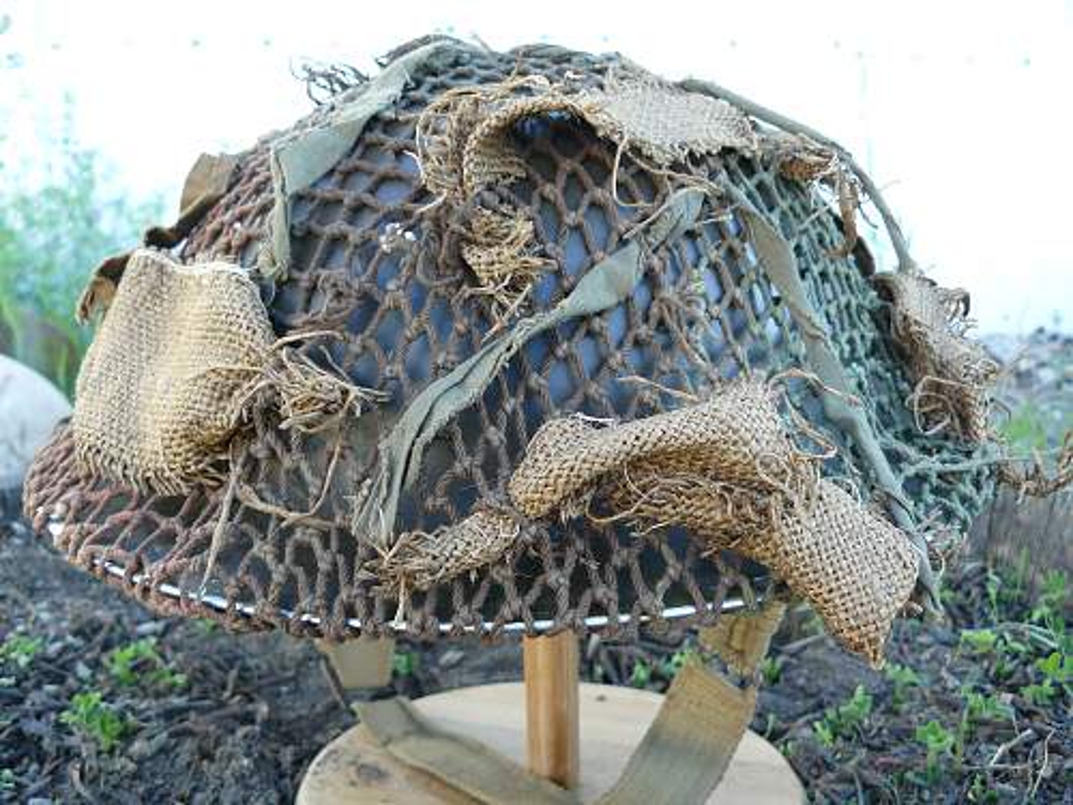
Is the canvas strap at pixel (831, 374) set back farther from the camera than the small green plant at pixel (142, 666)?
No.

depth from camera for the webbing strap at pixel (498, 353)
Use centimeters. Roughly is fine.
61 cm or so.

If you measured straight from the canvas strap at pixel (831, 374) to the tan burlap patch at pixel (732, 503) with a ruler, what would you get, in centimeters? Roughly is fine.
About 8 cm.

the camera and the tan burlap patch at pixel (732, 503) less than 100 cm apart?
Yes.

